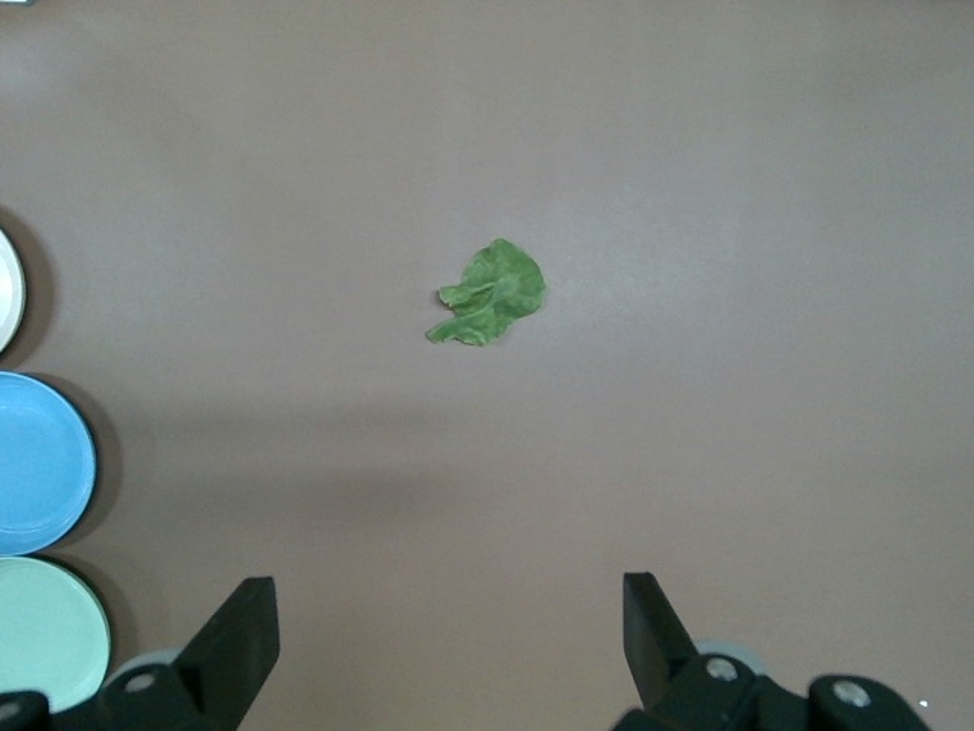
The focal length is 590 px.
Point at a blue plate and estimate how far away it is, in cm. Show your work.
Position in the image: (46, 437)
Opposite edges: (47, 386), (47, 545)
Apparent size = 545 - 386 = 159 px
True size ~ 17.2 cm
Depth = focal length * true size / apparent size = 590 * 17.2 / 159 = 63.8 cm
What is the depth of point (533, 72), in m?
0.62
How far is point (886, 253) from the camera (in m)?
0.63
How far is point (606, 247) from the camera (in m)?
0.63
